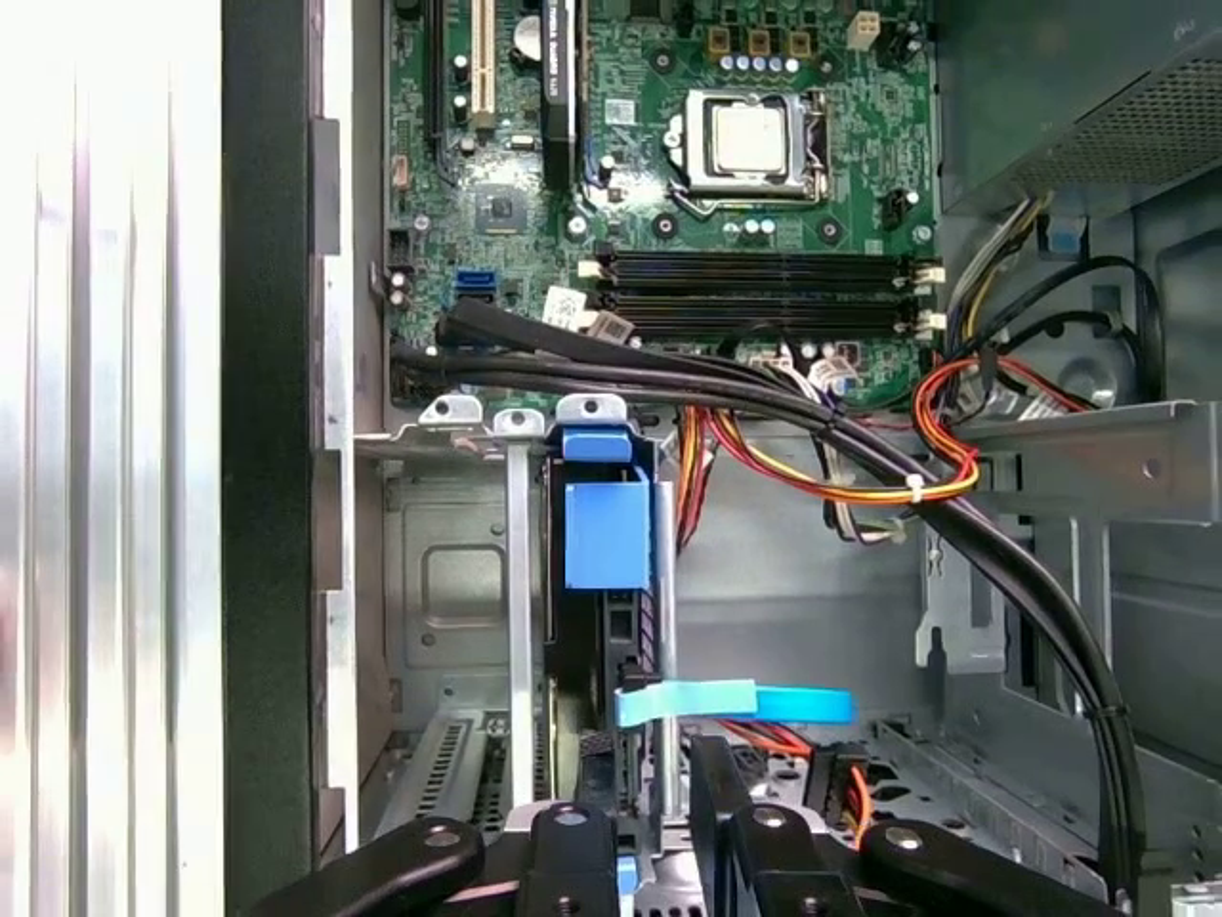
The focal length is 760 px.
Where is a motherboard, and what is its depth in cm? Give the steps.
Pixel: (690, 176)
Endpoints: (388, 202), (934, 202)
Size in pixels = 934 - 388 = 546 px
Real size ≈ 24.8 cm
Distance = focal length · real size / size in pixels = 760 · 24.8 / 546 = 34.5 cm
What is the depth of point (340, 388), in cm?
17.4
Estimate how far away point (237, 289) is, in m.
0.166
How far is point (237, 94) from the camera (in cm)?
16.7
